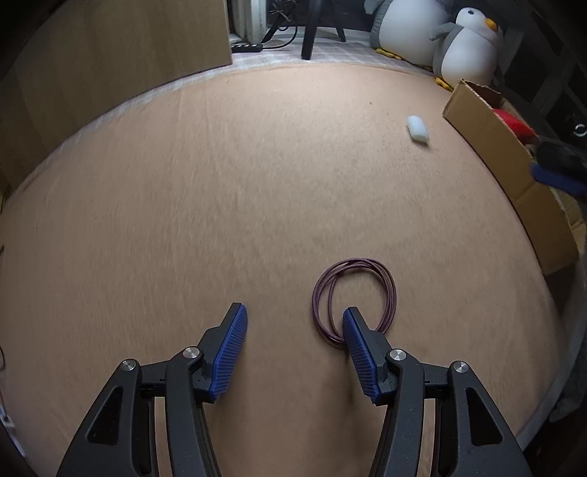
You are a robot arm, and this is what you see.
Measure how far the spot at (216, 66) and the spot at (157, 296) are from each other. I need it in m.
The distance is about 0.327 m.
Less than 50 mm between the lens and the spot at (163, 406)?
no
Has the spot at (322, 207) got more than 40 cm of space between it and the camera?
no
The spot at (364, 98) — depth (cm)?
Estimated at 20.8 cm.
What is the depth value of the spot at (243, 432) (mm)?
Around 94 mm.
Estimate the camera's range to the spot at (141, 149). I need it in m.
0.170 m or so.
